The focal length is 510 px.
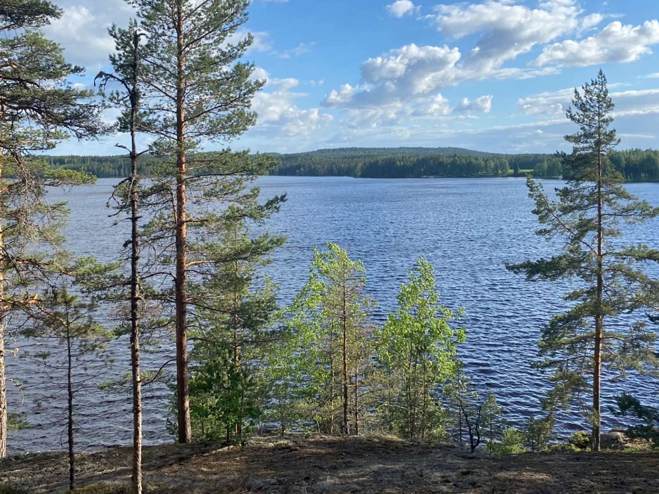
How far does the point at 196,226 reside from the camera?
46.9 feet

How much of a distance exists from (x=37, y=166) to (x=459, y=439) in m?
17.0

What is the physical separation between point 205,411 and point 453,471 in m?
6.54

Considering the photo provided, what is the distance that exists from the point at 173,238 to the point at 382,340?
10.4 meters

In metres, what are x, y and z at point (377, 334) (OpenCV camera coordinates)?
(2.12, 3.79, 22.02)

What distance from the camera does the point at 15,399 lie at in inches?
901

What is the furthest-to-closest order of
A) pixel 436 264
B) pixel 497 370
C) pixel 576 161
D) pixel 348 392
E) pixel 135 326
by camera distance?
pixel 436 264 → pixel 497 370 → pixel 348 392 → pixel 576 161 → pixel 135 326

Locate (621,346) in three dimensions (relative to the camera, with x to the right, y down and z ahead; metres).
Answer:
(10.03, 3.41, 17.01)

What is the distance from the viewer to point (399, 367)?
66.6 feet

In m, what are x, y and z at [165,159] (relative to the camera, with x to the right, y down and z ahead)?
(-4.50, -2.42, 14.39)

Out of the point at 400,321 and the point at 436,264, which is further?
the point at 436,264

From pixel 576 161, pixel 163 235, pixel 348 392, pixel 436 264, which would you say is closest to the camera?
pixel 163 235

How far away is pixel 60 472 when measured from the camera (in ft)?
41.2

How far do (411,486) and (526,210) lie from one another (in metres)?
74.0

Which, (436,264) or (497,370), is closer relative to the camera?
(497,370)

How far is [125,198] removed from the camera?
8.63 meters

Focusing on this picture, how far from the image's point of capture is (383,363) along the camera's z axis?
2213 centimetres

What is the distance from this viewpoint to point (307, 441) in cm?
1461

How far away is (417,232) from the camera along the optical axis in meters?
57.1

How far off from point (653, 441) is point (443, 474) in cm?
790

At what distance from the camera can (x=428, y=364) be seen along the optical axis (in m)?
19.8

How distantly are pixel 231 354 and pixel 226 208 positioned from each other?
4669 millimetres

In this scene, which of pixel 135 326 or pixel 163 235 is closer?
pixel 135 326
